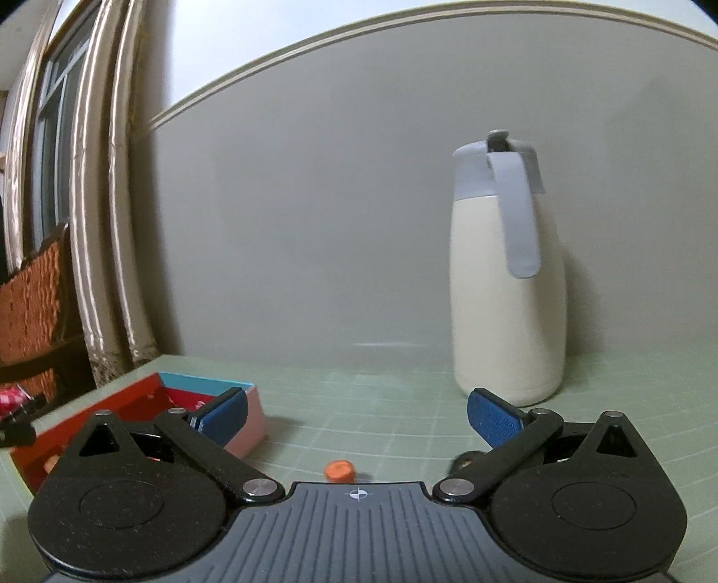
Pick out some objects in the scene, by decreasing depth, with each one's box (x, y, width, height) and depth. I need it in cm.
- beige curtain: [70, 0, 87, 386], 60.2 cm
- red cardboard box: [10, 372, 256, 122], 34.4 cm
- white thermos jug: [450, 131, 117, 275], 27.8 cm

